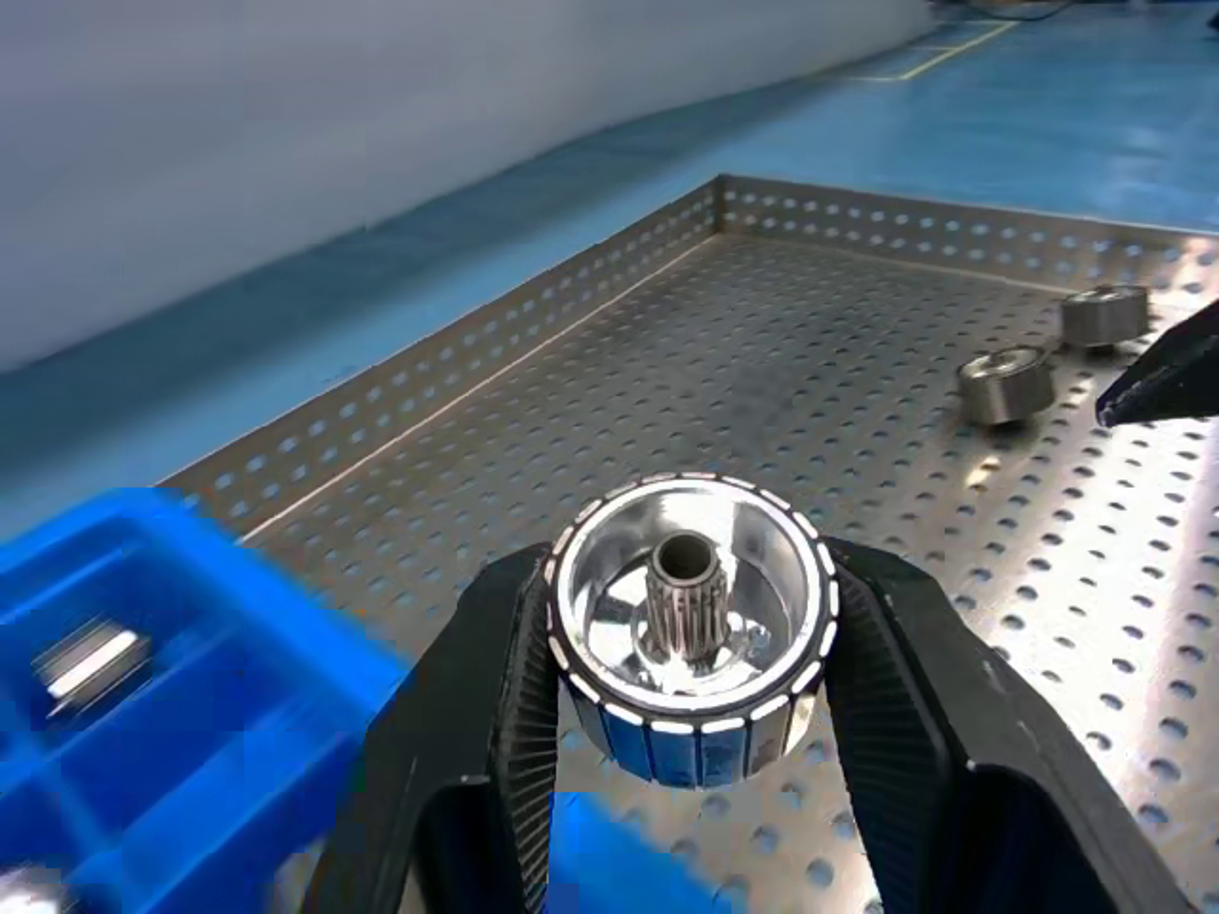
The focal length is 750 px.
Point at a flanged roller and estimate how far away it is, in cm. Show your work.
Location: (692, 623)
Endpoints: (685, 473), (703, 786)
Span in pixels = √((703 − 685)² + (786 − 473)²) = 314 px
Physical span ≈ 3.8 cm
Depth = focal length × physical span / span in pixels = 750 × 3.8 / 314 = 9.1 cm
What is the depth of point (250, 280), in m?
0.56
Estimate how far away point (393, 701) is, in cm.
6.8
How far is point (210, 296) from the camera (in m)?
0.55
